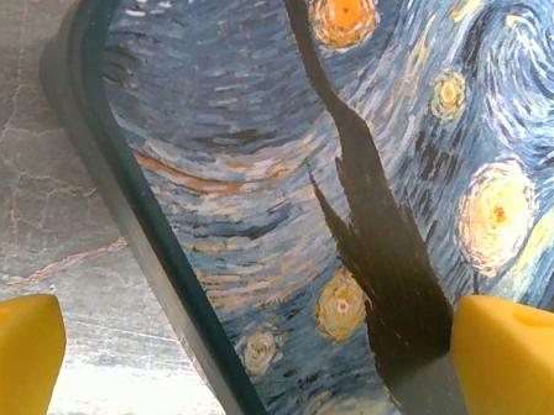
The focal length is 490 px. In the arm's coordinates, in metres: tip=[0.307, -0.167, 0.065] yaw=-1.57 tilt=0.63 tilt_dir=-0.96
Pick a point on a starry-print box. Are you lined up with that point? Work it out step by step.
Starry-print box: at (268, 126)
Going straight down, the gripper lands at: (256, 319)
Gap right in the image ≈ -0.008 m, ignoring height (the point only appears right of the landing spot because of the viewpoint)
Gap up in the image ≈ 0.039 m
Image right, in the arm's axes = (cos(yaw), sin(yaw)) = (cos(-1.57), sin(-1.57)) = (0.001, -1.000)
Image up, in the arm's axes = (-sin(yaw), cos(yaw)) = (1.000, 0.001)
Move = gap right × image right + gap up × image up = -0.008 × (0.001, -1.000) + 0.039 × (1.000, 0.001) = (0.039, 0.008) m
New position = tip + move = (0.307, -0.167) + (0.039, 0.008) = (0.346, -0.159) m
Length of the move = √(0.039² + 0.008²) = 0.040 m
Lined up (within 0.02 m)? 0.040 ≥ 0.02, so no
